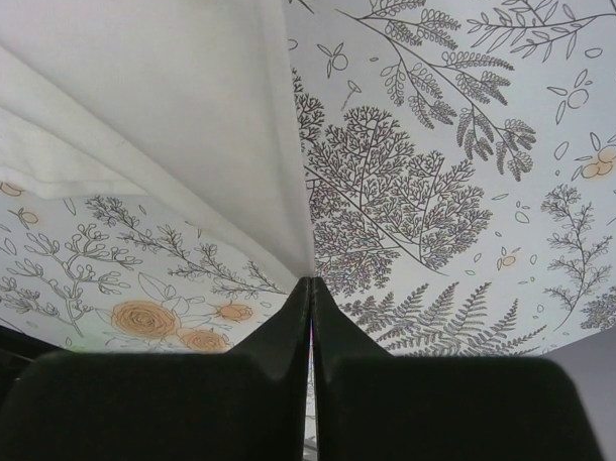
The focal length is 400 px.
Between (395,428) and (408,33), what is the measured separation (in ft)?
0.459

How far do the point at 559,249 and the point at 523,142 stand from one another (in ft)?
0.267

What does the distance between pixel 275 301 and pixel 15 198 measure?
0.453 ft

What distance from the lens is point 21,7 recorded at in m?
0.119

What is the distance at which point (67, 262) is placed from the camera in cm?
20.8

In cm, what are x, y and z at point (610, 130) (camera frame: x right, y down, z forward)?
(12.9, -4.3, 16.6)

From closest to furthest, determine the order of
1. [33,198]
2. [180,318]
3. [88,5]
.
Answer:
[88,5]
[33,198]
[180,318]

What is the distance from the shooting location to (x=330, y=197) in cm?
18.5

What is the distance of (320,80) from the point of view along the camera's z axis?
14.8 centimetres

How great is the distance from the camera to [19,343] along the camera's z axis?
0.258m

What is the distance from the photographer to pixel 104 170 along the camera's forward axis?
0.158 m

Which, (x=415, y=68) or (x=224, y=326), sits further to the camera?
(x=224, y=326)

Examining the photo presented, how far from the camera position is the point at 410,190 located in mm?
184

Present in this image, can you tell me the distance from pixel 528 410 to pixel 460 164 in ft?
0.524

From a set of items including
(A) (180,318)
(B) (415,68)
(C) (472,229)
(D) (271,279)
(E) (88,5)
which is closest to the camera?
(E) (88,5)

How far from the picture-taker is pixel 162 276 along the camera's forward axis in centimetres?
21.8

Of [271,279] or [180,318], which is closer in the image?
[271,279]

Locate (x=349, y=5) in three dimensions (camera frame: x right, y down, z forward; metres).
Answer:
(0.014, -0.075, 0.131)

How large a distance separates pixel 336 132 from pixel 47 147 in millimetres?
111

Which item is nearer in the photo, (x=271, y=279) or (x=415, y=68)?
(x=415, y=68)

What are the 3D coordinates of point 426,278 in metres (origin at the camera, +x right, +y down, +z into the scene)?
(0.068, 0.028, 0.227)

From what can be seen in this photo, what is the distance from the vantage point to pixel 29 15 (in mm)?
118
